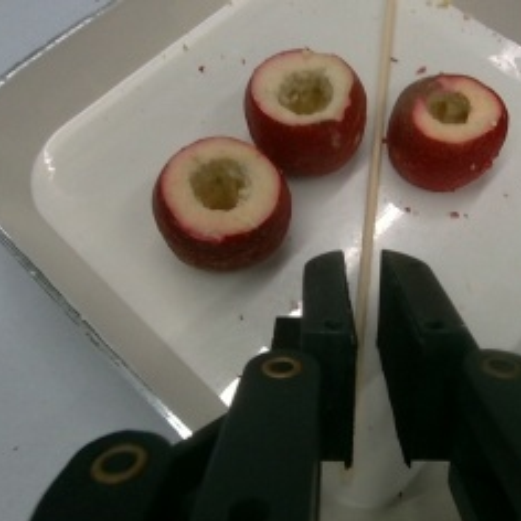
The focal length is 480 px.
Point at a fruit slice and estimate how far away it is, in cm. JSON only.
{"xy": [221, 197], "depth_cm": 11.1}
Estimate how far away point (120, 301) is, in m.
0.114
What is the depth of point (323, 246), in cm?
12.0
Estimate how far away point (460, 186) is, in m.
0.124
